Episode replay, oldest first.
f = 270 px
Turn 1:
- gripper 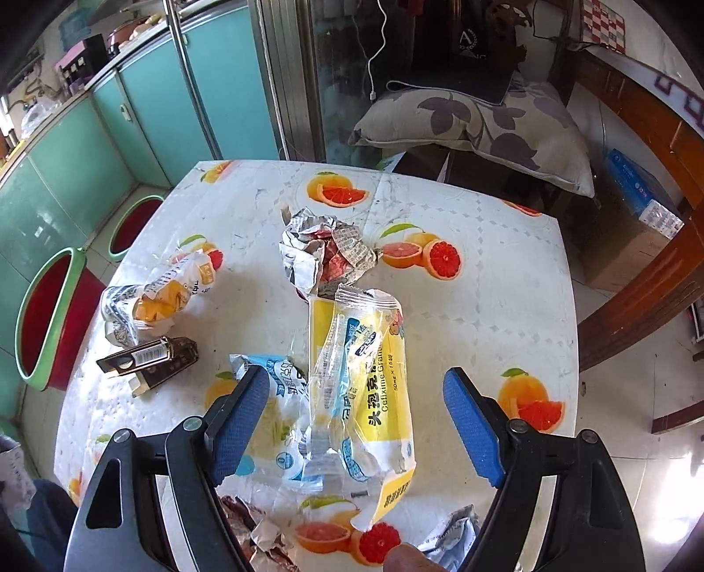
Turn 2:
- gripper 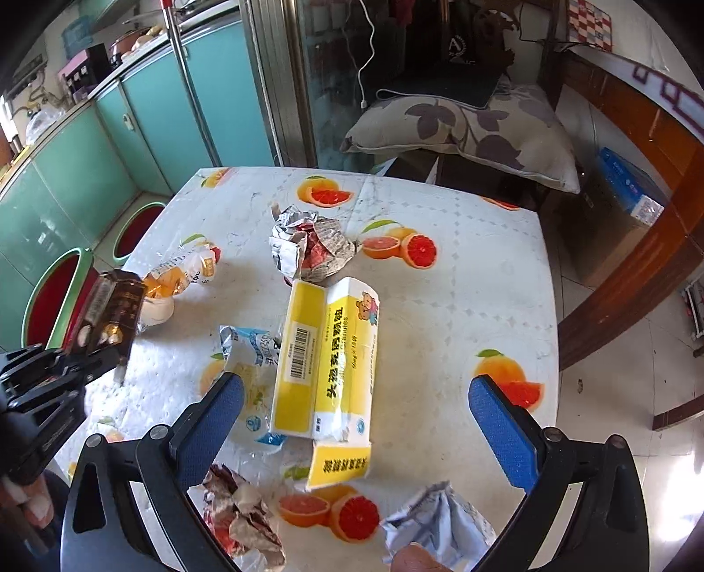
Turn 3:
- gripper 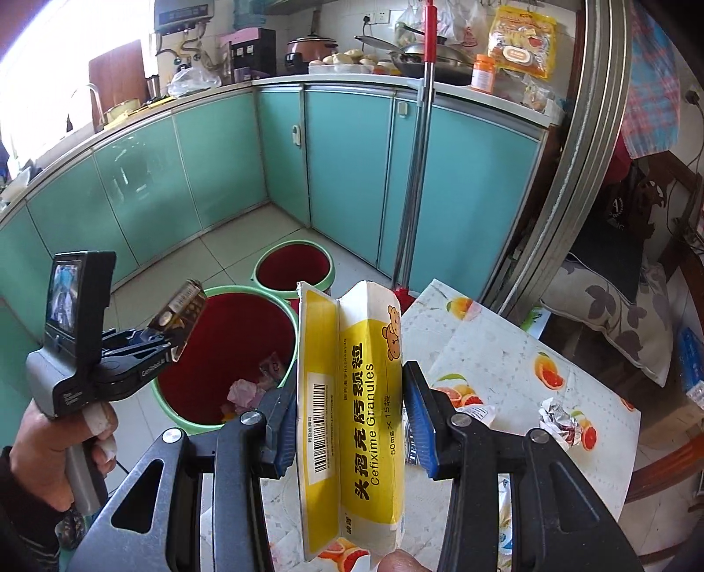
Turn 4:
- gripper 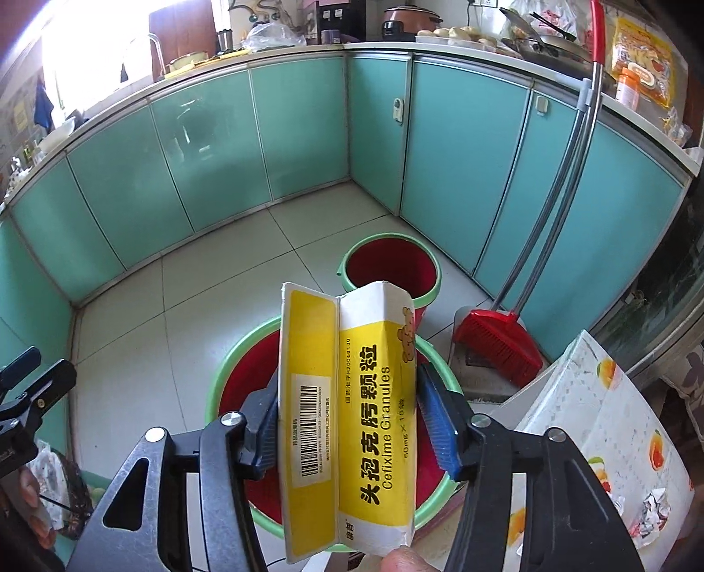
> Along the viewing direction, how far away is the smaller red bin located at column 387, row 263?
The smaller red bin located at column 387, row 263 lies at roughly 76.4 cm from the camera.
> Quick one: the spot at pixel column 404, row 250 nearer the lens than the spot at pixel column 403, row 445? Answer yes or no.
No.
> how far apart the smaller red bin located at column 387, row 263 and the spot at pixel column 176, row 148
Taking depth into account, the smaller red bin located at column 387, row 263 and the spot at pixel column 176, row 148 are 92.4 cm apart.
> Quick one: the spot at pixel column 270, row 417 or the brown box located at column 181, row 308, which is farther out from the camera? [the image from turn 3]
Comparing how far the brown box located at column 181, row 308 and the spot at pixel column 270, row 417 are from the camera, the farther is the brown box located at column 181, row 308.
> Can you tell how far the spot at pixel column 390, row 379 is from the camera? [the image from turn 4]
In camera coordinates, the spot at pixel column 390, row 379 has a depth of 9.4 cm.
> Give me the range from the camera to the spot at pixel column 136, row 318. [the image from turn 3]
The distance from the camera to the spot at pixel column 136, row 318 is 92.6 cm.
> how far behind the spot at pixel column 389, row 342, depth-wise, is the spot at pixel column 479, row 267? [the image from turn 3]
Compared with the spot at pixel column 389, row 342, the spot at pixel column 479, row 267 is farther from the lens by 62.2 cm.
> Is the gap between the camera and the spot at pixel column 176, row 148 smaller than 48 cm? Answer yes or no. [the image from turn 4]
No.
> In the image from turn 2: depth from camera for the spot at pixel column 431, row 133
From where the picture was taken, the spot at pixel column 431, row 133 is about 44.0 cm away.
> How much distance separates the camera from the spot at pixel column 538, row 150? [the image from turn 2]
From the lens, the spot at pixel column 538, row 150 is about 37.5 cm away.
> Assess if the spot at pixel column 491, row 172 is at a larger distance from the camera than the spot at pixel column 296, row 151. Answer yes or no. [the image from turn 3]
No.
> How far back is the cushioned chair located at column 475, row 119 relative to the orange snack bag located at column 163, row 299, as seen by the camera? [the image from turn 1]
The difference in camera distance, the cushioned chair located at column 475, row 119 minus the orange snack bag located at column 163, row 299, is 19.8 cm.
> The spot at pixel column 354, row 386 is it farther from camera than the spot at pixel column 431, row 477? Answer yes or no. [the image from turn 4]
No.
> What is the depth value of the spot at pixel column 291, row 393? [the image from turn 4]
The depth at the spot at pixel column 291, row 393 is 9.2 cm.
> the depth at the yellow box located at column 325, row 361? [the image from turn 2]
The z-distance from the camera to the yellow box located at column 325, row 361 is 18.8 cm.
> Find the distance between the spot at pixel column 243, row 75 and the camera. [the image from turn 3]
In camera coordinates, the spot at pixel column 243, row 75 has a depth of 95.0 cm.
